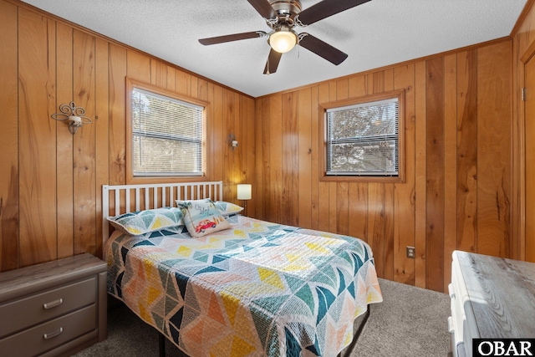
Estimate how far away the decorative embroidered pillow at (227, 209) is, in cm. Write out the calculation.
Opposite edges: (213, 202), (243, 210)
True size ≈ 38.9 cm
Apparent size = √((243 - 213)² + (210 - 202)²) = 31 px
Focal length ≈ 240 px
Distance = focal length × true size / apparent size = 240 × 38.9 / 31 = 301.2 cm
